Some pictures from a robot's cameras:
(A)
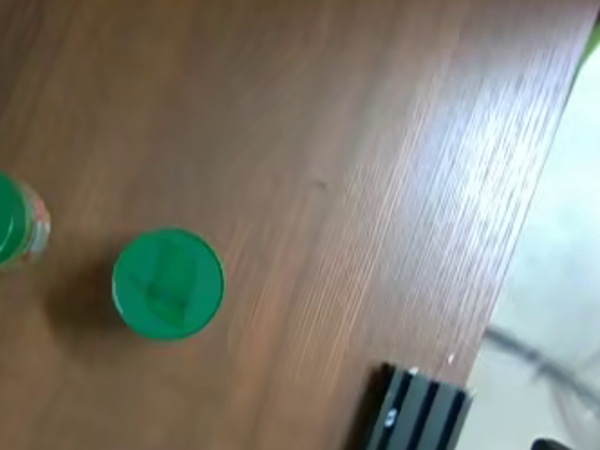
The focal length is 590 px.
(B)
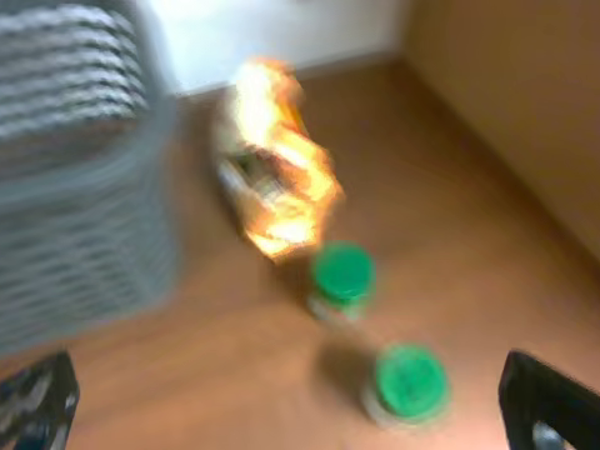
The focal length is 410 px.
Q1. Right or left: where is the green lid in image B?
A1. right

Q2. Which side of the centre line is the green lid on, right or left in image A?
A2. left

